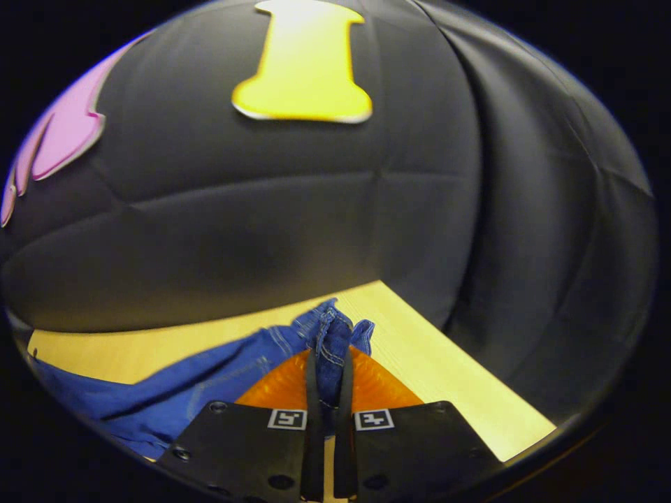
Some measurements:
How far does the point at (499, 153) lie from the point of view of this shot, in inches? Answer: 15 in or so.
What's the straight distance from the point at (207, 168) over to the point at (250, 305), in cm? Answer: My estimate is 24 cm.
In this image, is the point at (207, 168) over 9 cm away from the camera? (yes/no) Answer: yes
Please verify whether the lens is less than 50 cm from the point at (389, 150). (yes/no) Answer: yes
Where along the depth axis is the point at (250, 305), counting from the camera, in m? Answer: It's about 0.33 m away.
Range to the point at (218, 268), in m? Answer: I'd say 0.27 m.
